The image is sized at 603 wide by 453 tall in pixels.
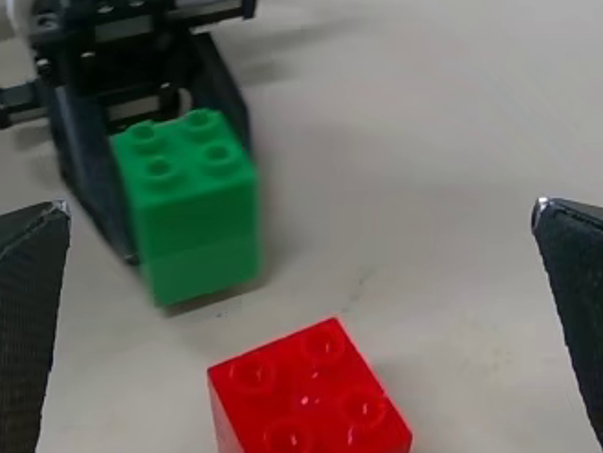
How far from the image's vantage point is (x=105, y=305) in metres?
0.206

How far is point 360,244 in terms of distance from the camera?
223 millimetres

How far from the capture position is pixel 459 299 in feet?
0.686

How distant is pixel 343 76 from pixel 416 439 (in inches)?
5.80

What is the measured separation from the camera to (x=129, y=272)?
214mm

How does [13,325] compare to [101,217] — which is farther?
[101,217]

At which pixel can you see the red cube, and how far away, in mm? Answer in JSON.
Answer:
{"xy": [310, 437], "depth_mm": 146}

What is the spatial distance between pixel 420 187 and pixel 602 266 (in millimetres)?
150

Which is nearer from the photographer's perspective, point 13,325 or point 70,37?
point 13,325

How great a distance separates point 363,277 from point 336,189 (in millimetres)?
36

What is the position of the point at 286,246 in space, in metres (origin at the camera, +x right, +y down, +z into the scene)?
(-0.005, 0.006, 0.222)

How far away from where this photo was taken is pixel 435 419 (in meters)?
0.183

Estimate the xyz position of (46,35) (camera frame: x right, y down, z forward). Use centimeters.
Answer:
(-8.1, -6.0, 21.9)

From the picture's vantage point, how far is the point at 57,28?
0.720 feet

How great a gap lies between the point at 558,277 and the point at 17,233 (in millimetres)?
70

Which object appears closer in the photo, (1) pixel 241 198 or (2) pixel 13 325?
(2) pixel 13 325

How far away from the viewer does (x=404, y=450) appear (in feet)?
0.497

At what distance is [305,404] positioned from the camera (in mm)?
153
